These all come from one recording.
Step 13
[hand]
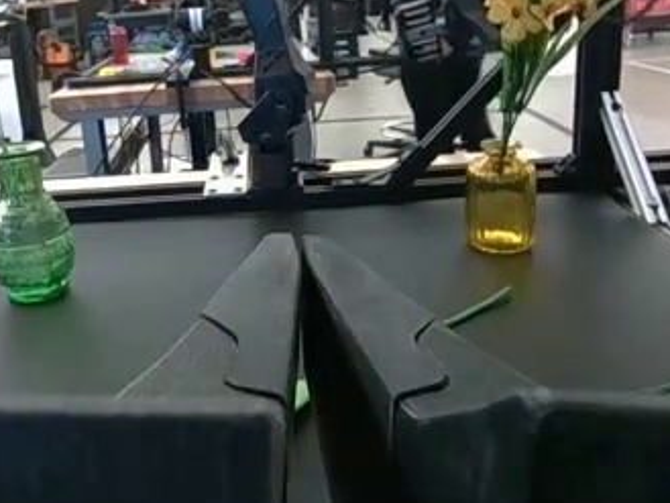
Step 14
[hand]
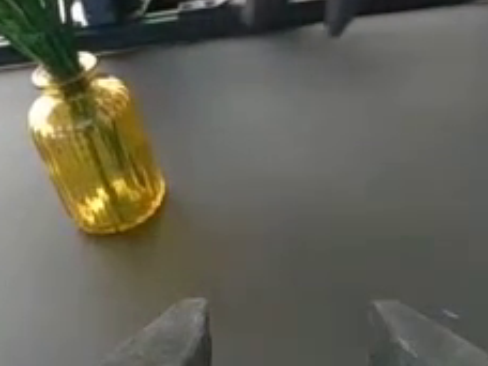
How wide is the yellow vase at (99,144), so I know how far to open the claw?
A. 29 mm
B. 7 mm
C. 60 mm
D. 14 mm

C. 60 mm

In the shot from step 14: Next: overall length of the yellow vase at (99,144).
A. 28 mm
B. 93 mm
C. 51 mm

B. 93 mm

